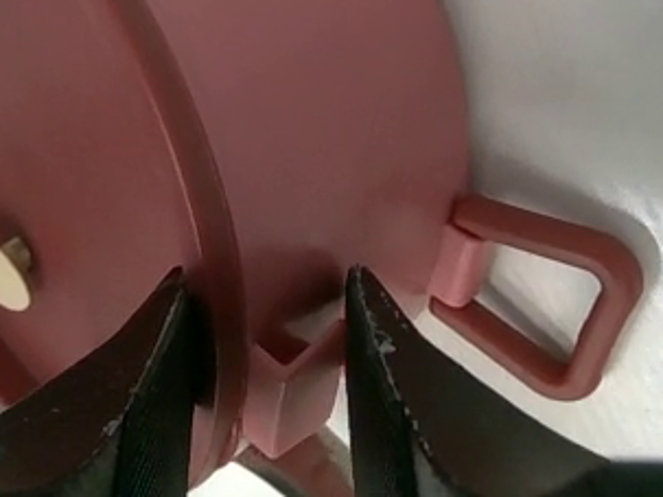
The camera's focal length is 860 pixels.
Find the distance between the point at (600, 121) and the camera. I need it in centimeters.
Roughly 15.0 centimeters from the viewpoint.

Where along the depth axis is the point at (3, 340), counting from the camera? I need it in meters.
That's 0.222 meters.

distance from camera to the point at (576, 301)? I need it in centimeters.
I'd say 17.0 centimeters.

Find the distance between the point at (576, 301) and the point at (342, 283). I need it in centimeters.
It comes to 5.1 centimeters.

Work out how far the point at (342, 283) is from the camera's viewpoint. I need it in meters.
0.148 meters, roughly.

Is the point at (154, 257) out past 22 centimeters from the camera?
nope

